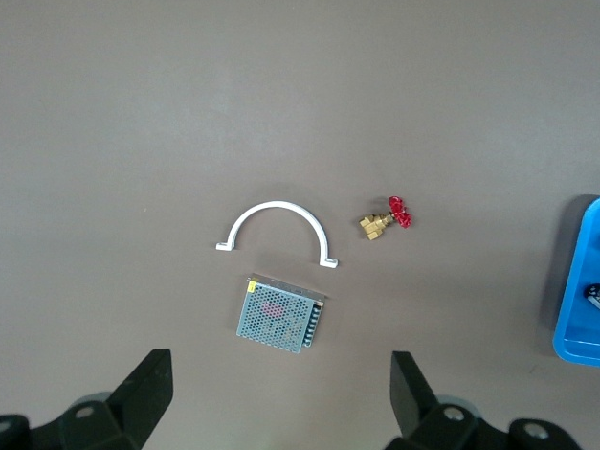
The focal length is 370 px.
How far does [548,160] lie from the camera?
551mm

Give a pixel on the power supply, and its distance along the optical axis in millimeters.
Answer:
(279,317), 605 millimeters

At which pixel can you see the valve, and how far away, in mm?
(386, 218), 571 mm

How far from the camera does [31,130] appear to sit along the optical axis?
63.8 cm

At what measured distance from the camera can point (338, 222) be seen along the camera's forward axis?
1.975 ft

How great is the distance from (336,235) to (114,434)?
1.731 ft

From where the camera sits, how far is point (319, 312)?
606 mm

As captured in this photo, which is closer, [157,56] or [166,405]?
[166,405]

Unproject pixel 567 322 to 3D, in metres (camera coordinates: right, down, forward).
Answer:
(0.427, 0.155, 0.578)

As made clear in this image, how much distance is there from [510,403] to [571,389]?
0.325 feet

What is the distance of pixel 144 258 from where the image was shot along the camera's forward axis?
650 millimetres

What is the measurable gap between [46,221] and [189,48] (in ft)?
1.299

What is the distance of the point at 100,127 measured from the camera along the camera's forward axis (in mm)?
624

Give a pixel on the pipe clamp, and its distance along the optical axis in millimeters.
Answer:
(277, 204), 592 millimeters

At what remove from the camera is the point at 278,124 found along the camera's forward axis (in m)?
0.590

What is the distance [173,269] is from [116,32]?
0.396 meters

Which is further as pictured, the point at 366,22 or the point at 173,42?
the point at 173,42

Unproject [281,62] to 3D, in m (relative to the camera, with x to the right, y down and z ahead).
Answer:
(-0.028, -0.250, 0.575)

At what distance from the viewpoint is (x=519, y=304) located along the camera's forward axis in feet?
1.931

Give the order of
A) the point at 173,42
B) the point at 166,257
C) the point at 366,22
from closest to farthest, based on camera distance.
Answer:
the point at 366,22 → the point at 173,42 → the point at 166,257
